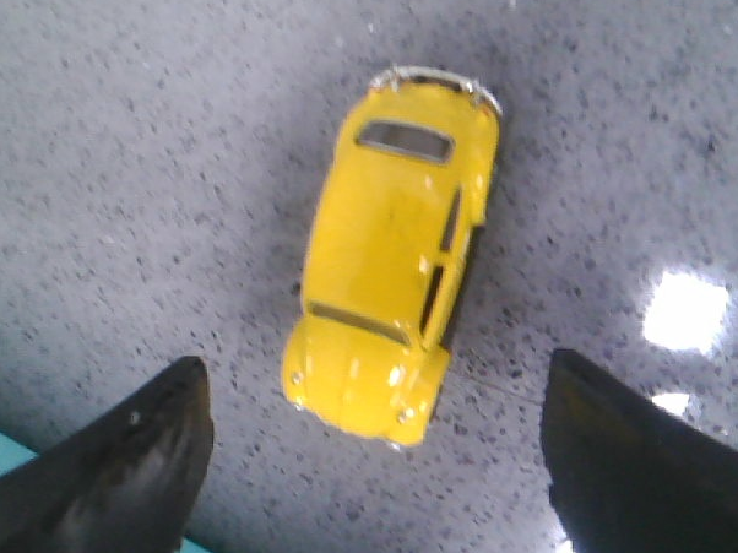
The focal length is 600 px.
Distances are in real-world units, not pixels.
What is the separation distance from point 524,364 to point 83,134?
174 millimetres

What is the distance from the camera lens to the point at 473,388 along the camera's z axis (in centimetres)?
18.7

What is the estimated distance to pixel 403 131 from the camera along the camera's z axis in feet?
0.52

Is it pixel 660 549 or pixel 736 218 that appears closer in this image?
pixel 660 549

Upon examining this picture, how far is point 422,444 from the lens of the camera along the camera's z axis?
193 mm

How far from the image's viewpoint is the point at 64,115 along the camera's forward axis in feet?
0.73

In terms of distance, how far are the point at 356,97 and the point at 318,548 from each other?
0.486 ft

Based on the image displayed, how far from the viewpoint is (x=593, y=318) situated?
176mm

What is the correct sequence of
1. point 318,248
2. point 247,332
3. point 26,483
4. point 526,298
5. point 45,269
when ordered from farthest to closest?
point 45,269, point 247,332, point 526,298, point 318,248, point 26,483

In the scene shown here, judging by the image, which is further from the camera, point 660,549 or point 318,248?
point 318,248

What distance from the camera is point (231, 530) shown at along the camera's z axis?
8.40 inches

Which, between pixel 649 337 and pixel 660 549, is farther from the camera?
pixel 649 337

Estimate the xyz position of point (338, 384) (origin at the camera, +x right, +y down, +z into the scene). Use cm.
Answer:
(-0.8, 3.0, 16.9)

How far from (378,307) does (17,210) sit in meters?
0.16

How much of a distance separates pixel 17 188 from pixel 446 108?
0.553 ft

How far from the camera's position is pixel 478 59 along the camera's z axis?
7.13 inches

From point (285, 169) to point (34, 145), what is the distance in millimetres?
102

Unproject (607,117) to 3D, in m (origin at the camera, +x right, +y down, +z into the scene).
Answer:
(0.068, -0.046, 0.172)

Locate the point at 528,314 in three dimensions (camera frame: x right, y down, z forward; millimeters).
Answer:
(48, 11, 181)

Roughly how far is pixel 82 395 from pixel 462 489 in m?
0.14

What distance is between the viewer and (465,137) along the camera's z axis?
0.526 feet

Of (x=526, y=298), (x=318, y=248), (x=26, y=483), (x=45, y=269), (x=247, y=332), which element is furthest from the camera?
(x=45, y=269)

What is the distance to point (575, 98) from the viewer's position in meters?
0.17
